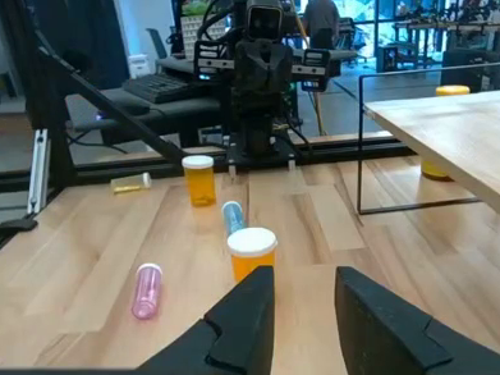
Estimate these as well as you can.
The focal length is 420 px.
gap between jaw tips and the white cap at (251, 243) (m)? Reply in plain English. I'd put it at 0.265 metres.
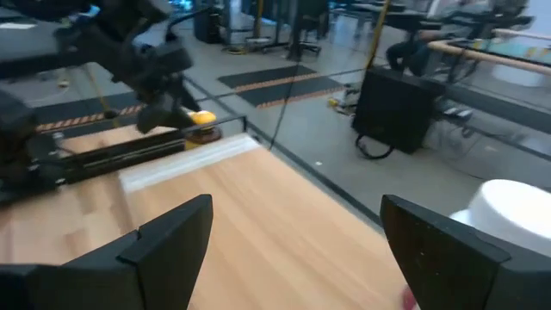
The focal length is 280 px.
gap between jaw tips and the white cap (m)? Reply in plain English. I'd put it at 0.126 metres.
